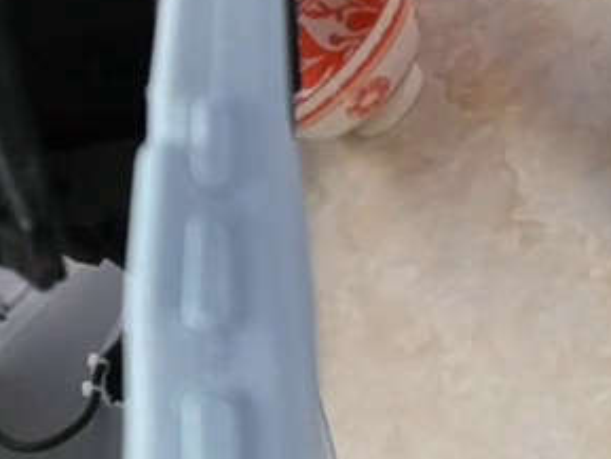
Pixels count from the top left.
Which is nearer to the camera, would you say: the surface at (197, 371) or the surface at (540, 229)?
The surface at (197, 371) is nearer.
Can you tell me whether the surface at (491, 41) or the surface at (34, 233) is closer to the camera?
The surface at (34, 233) is closer.
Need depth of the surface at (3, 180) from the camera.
It's roughly 18.6 centimetres from the lens.
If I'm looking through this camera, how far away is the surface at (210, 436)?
About 6.4 centimetres.
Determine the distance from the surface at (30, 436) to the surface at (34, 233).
Around 53.3 centimetres.
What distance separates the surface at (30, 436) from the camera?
Estimated at 67.7 centimetres.
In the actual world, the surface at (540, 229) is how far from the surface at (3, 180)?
28.7 centimetres or so.
